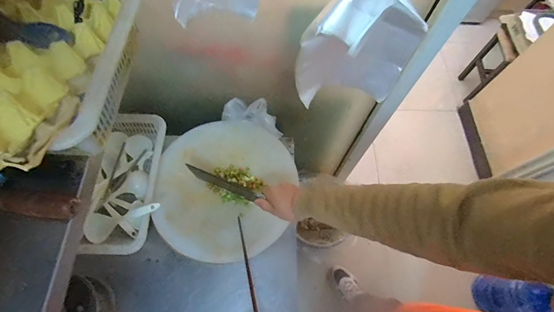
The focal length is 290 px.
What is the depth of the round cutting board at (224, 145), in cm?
74.9
